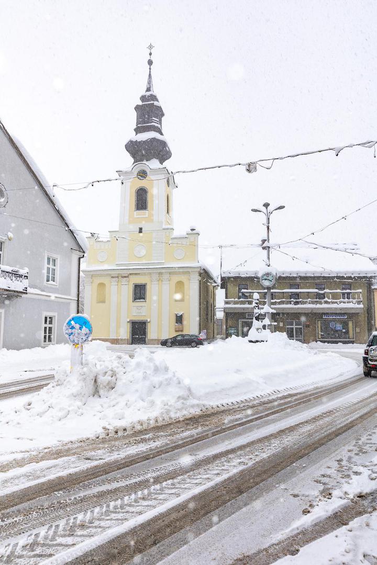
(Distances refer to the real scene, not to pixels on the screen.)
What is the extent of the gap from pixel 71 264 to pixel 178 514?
2289cm

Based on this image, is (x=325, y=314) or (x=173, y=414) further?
(x=325, y=314)

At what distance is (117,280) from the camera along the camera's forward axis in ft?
128

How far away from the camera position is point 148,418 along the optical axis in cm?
693

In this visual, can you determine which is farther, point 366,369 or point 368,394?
point 366,369

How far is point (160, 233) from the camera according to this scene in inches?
1535

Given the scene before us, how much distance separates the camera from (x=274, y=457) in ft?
16.5

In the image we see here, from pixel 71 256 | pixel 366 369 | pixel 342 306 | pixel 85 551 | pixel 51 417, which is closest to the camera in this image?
pixel 85 551

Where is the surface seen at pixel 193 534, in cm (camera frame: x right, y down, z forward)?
(4, 204, 311)

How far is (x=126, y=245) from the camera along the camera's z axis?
39594mm

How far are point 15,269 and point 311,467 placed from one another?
59.0 feet

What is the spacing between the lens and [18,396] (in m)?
9.23

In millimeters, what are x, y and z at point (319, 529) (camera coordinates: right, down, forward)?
(1090, 2057, 3203)

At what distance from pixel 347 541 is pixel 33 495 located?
2939mm

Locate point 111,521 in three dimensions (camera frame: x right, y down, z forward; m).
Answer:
(-0.67, 2.07, 3.32)

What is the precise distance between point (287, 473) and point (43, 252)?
67.8 feet

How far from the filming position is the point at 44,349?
21.0 meters

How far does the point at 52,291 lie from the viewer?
22.9 metres

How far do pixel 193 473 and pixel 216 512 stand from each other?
975 millimetres

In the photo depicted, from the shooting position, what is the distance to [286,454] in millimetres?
5160

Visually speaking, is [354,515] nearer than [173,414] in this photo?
Yes

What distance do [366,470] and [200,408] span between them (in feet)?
13.2

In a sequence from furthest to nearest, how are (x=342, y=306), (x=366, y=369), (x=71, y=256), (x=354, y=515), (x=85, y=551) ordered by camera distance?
(x=342, y=306) → (x=71, y=256) → (x=366, y=369) → (x=354, y=515) → (x=85, y=551)
